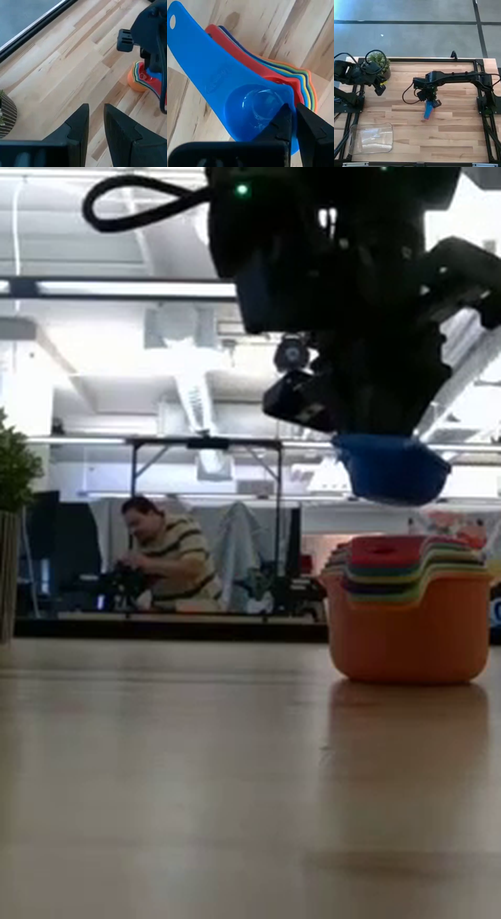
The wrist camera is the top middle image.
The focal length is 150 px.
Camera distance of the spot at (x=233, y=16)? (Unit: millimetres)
210 millimetres
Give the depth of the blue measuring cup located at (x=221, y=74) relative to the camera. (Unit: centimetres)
11.1 centimetres
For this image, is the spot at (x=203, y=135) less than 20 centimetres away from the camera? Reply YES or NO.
NO
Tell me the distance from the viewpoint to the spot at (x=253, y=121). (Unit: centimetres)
11.4 centimetres
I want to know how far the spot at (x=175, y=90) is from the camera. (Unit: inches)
10.3 inches
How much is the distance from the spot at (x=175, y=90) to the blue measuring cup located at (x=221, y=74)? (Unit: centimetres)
17.8 centimetres
